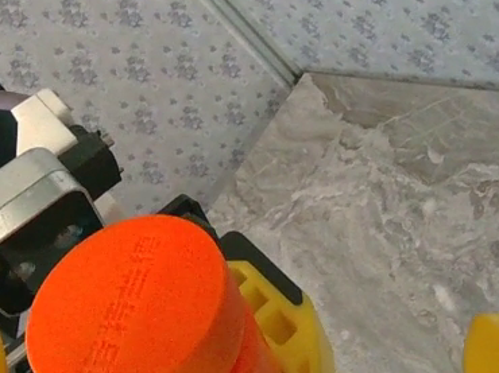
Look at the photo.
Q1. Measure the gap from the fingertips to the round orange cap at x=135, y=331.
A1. Approximately 30 millimeters.

